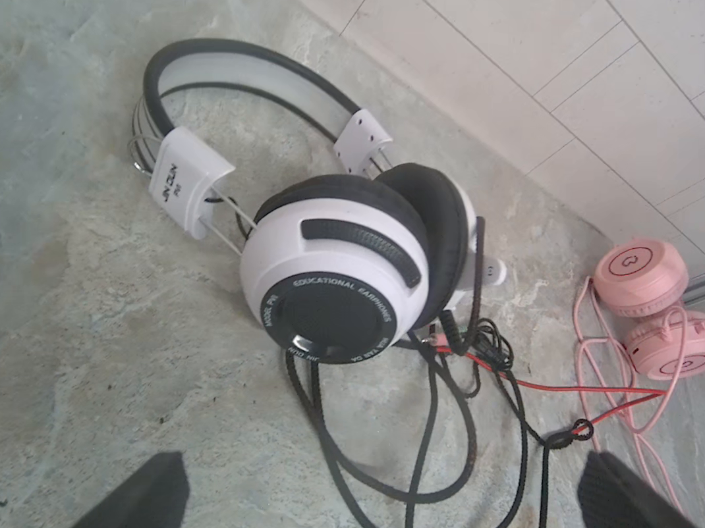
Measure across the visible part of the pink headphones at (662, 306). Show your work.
Real size ≈ 13.8 cm
Opposite edges: (640, 373), (680, 256)
Size in pixels = √((680 - 640)² + (373 - 256)²) = 124 px
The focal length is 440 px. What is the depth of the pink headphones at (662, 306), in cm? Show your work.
Depth = focal length · real size / size in pixels = 440 · 13.8 / 124 = 49.0 cm
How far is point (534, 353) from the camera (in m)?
0.42
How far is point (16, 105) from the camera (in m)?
0.23
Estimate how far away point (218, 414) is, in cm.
22.2
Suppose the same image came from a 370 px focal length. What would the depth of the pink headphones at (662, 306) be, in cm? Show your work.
Depth = focal length · real size / size in pixels = 370 · 13.8 / 124 = 41.2 cm
